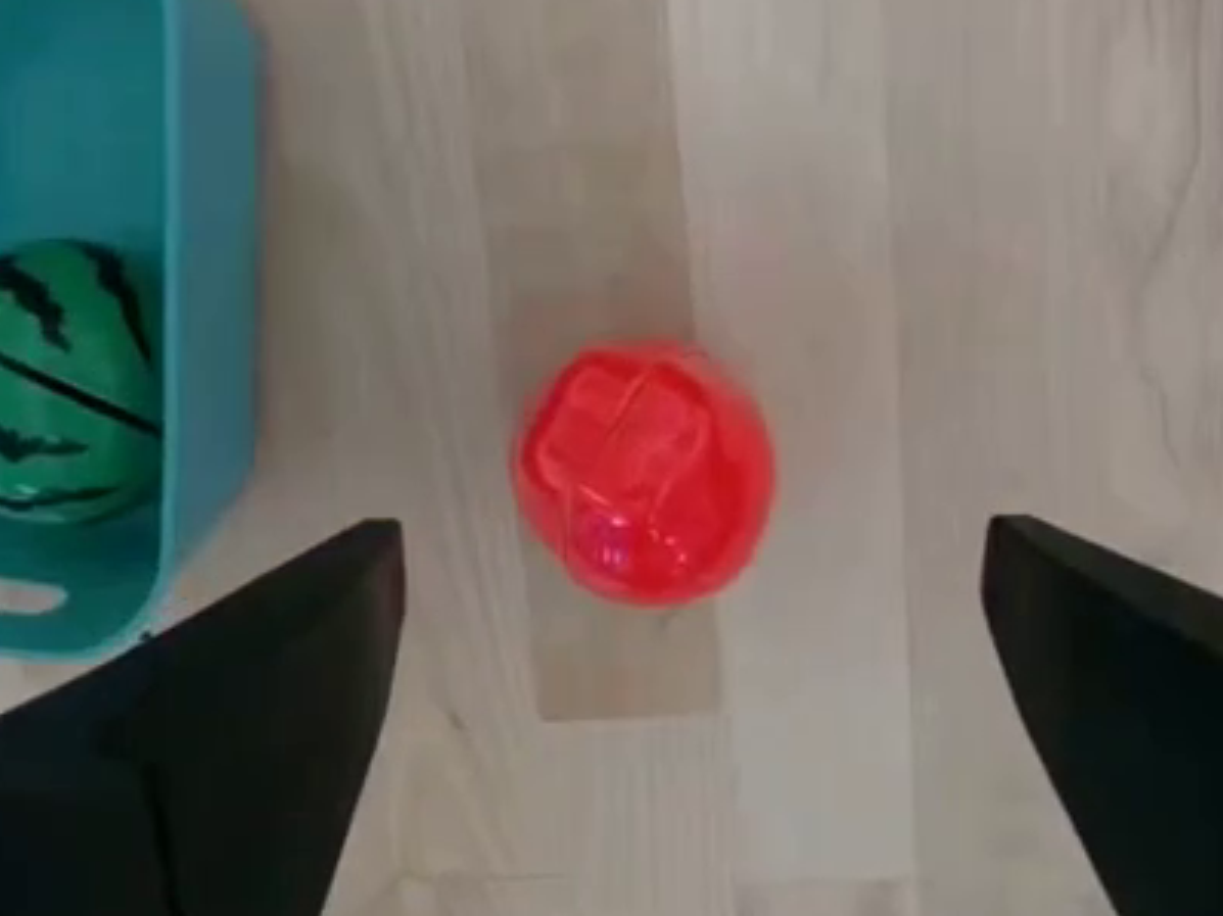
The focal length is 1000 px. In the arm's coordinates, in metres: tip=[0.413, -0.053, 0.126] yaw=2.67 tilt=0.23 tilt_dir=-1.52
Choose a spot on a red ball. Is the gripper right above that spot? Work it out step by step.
Red ball: at (642, 464)
Where the gripper would land: (701, 416)
Gap right in the picture ≈ -0.010 m
Gap up in the picture ≈ -0.009 m
Picture right, in the arm's axes = (cos(yaw), sin(yaw)) = (cos(2.67), sin(2.67)) = (-0.891, 0.454)
Picture up, in the arm's axes = (-sin(yaw), cos(yaw)) = (-0.454, -0.891)
Move = gap right × picture right + gap up × picture up = -0.010 × (-0.891, 0.454) + (-0.009) × (-0.454, -0.891) = (0.013, 0.003) m
Target = tip + move = (0.413, -0.053) + (0.013, 0.003) = (0.426, -0.050) m
Length of the move = √(0.013² + 0.003²) = 0.013 m
Lined up (within 0.02 m)? 0.013 < 0.02, so yes
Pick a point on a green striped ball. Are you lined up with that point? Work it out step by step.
Green striped ball: at (35, 369)
Where the gripper would land: (701, 416)
Gap right in the picture ≈ -0.128 m
Gap up in the picture ≈ 0.009 m
Picture right, in the arm's axes = (cos(yaw), sin(yaw)) = (cos(2.67), sin(2.67)) = (-0.891, 0.454)
Picture up, in the arm's axes = (-sin(yaw), cos(yaw)) = (-0.454, -0.891)
Move = gap right × picture right + gap up × picture up = -0.128 × (-0.891, 0.454) + 0.009 × (-0.454, -0.891) = (0.110, -0.066) m
Target = tip + move = (0.413, -0.053) + (0.110, -0.066) = (0.523, -0.119) m
Length of the move = √(0.110² + (-0.066)²) = 0.128 m
Lined up (within 0.02 m)? 0.128 ≥ 0.02, so no
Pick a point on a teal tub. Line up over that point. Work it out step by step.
Teal tub: at (10, 56)
Where the gripper would land: (701, 416)
Gap right in the picture ≈ -0.164 m
Gap up in the picture ≈ 0.076 m
Picture right, in the arm's axes = (cos(yaw), sin(yaw)) = (cos(2.67), sin(2.67)) = (-0.891, 0.454)
Picture up, in the arm's axes = (-sin(yaw), cos(yaw)) = (-0.454, -0.891)
Move = gap right × picture right + gap up × picture up = -0.164 × (-0.891, 0.454) + 0.076 × (-0.454, -0.891) = (0.112, -0.142) m
Target = tip + move = (0.413, -0.053) + (0.112, -0.142) = (0.525, -0.195) m
Length of the move = √(0.112² + (-0.142)²) = 0.181 m
Lined up before the move (within 0.02 m)? 0.181 ≥ 0.02, so no
